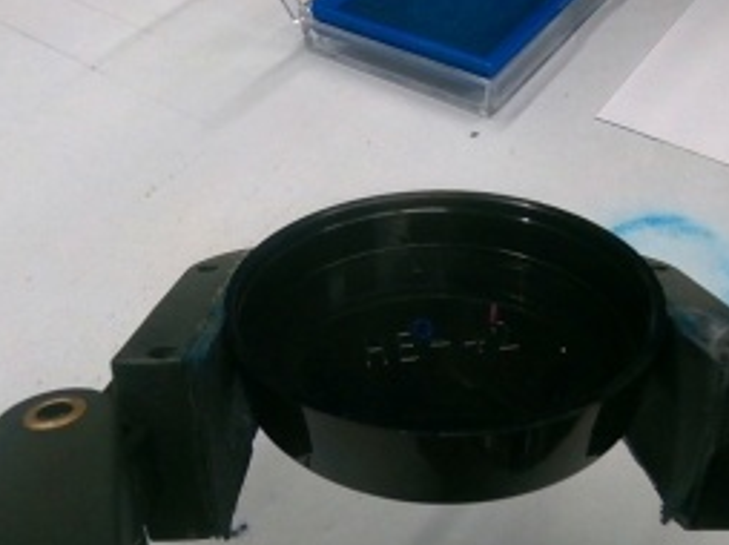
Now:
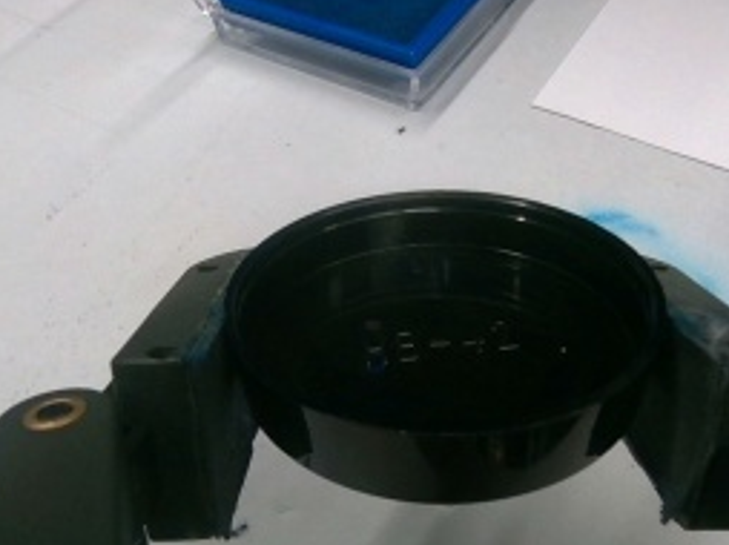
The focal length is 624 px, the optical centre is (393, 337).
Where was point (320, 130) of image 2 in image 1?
[397, 130]
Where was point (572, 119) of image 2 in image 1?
[634, 131]
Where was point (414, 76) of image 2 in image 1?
[489, 85]
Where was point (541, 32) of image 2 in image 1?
[606, 53]
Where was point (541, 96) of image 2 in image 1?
[604, 109]
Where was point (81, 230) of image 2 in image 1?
[177, 208]
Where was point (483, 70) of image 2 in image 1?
[551, 84]
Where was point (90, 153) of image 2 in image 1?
[186, 141]
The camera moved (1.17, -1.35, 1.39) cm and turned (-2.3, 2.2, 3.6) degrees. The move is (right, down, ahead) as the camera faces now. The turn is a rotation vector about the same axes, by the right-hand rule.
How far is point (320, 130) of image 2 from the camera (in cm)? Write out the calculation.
Match in image 1: (397, 130)
Lens distortion: small
Corrected for the turn = (397, 130) rotated by (2.3, -2.2, -3.6) degrees = (359, 103)
Disparity in x = 359 - 320 = 39 px
Pixels from centre = 359 - 393 = -34 px
Depth = (focal length × move right - pixels from centre × move ahead) / disparity = (624 × 1.17 - (-34) × 1.39) / 39 = (730.08 - (-47.26)) / 39 = 777.34 / 39 = 19.9 cm
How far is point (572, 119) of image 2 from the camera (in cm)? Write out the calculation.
Match in image 1: (634, 131)
Lens distortion: small
Corrected for the turn = (634, 131) rotated by (2.3, -2.2, -3.6) degrees = (596, 92)
Disparity in y = 92 - 119 = -27 px
Pixels from centre = 92 - 337 = -245 px
Depth = (focal length × move down - pixels from centre × move ahead) / disparity = (624 × (-1.35) - (-245) × 1.39) / (-27) = (-842.4 - (-340.55)) / (-27) = -501.85 / (-27) = 18.6 cm
